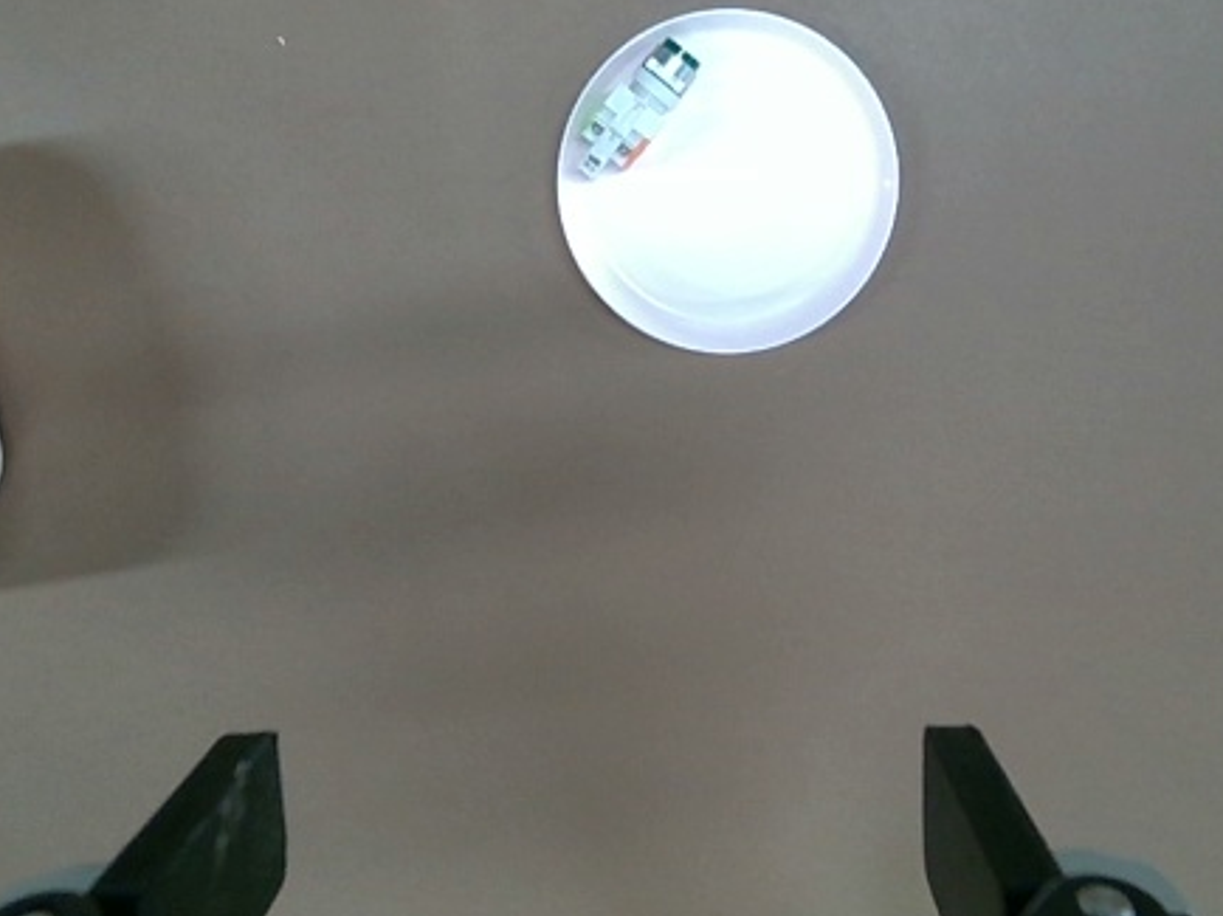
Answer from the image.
Tell me if the pink plate is wider than 8 centimeters. Reply YES or NO. YES.
